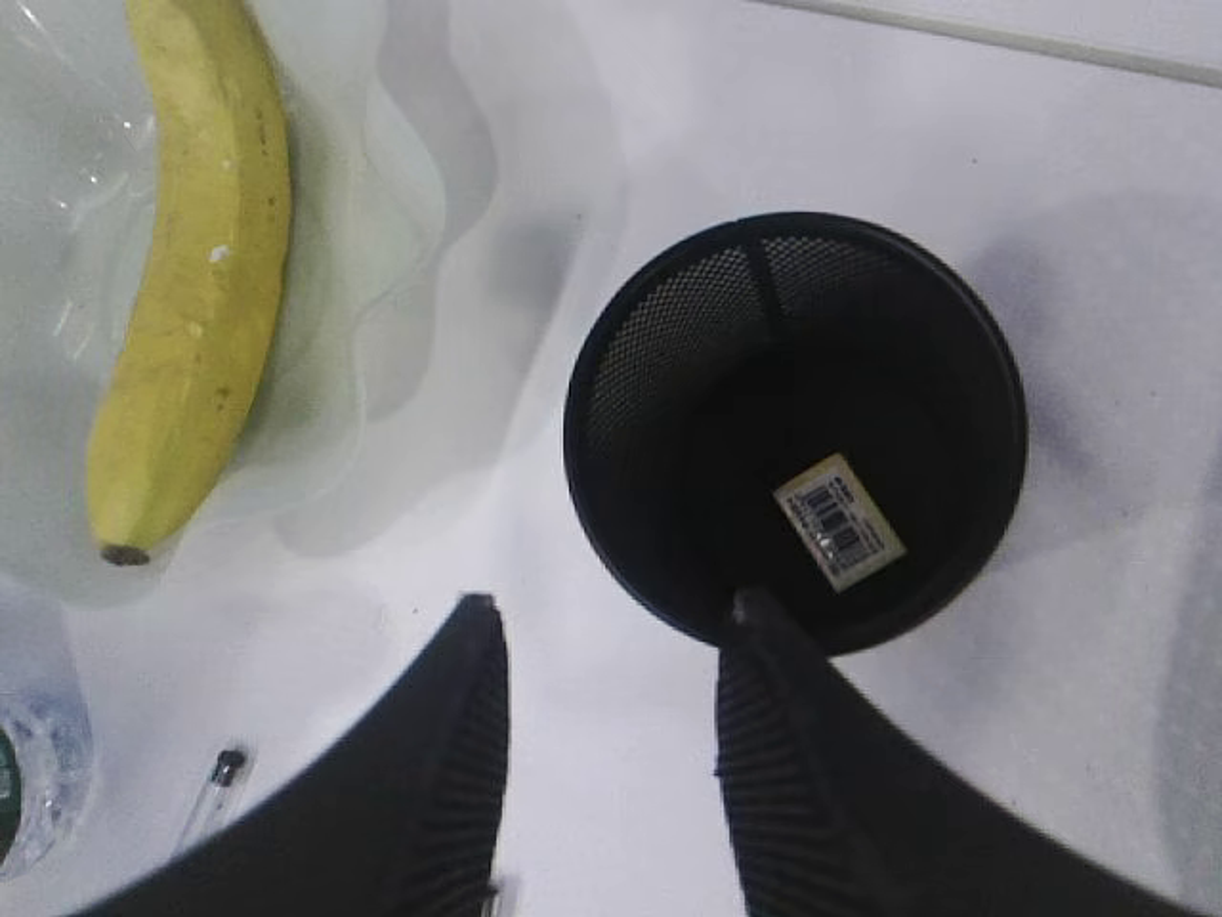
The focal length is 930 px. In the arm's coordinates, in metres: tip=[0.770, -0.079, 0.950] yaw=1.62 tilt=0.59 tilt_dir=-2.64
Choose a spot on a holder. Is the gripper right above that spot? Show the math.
Holder: at (669, 344)
Spot straight below the gripper: (686, 587)
Offset right in the image: about -0.009 m
Offset up in the image: about 0.052 m
Image right, in the arm's axes = (cos(yaw), sin(yaw)) = (cos(1.62), sin(1.62)) = (-0.049, 0.999)
Image up, in the arm's axes = (-sin(yaw), cos(yaw)) = (-0.999, -0.049)
Move = offset right * image right + offset up * image up = -0.009 * (-0.049, 0.999) + 0.052 * (-0.999, -0.049) = (-0.052, -0.012) m
Goal = tip + move = (0.770, -0.079) + (-0.052, -0.012) = (0.718, -0.091) m
Length of the move = sqrt((-0.052)^2 + (-0.012)^2) = 0.053 m
Lined up (within 0.02 m)? 0.053 >= 0.02, so no
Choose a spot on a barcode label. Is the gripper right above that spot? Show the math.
Barcode label: at (839, 522)
Spot straight below the gripper: (686, 587)
Offset right in the image: about 0.025 m
Offset up in the image: about 0.011 m
Image right, in the arm's axes = (cos(yaw), sin(yaw)) = (cos(1.62), sin(1.62)) = (-0.049, 0.999)
Image up, in the arm's axes = (-sin(yaw), cos(yaw)) = (-0.999, -0.049)
Move = offset right * image right + offset up * image up = 0.025 * (-0.049, 0.999) + 0.011 * (-0.999, -0.049) = (-0.012, 0.024) m
Goal = tip + move = (0.770, -0.079) + (-0.012, 0.024) = (0.758, -0.055) m
Length of the move = sqrt((-0.012)^2 + 0.024^2) = 0.027 m
Lined up (within 0.02 m)? 0.027 >= 0.02, so no
